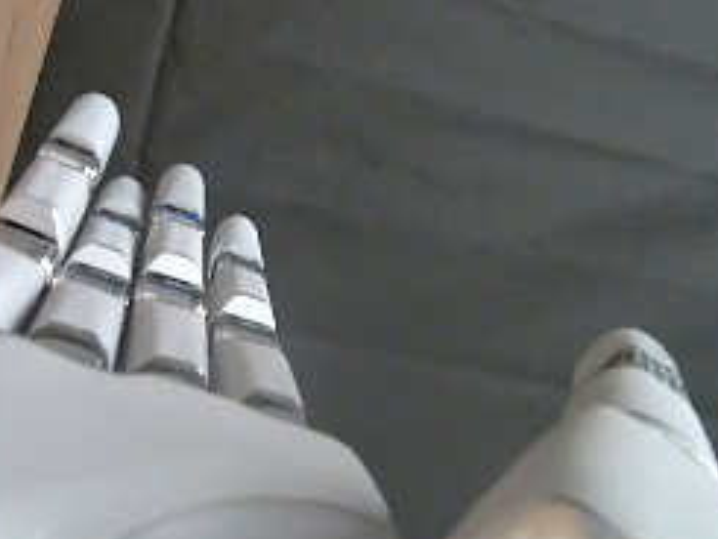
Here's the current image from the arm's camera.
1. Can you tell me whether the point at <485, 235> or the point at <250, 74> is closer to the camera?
the point at <250, 74>
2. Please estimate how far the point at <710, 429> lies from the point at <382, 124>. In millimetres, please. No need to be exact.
408 mm
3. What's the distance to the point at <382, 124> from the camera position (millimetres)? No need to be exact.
543 mm
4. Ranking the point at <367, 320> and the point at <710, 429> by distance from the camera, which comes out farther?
the point at <710, 429>
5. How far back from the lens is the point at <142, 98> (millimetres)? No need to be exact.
483 mm
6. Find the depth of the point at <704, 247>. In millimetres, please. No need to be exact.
644 mm
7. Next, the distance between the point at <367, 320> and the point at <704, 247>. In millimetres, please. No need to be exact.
317 mm
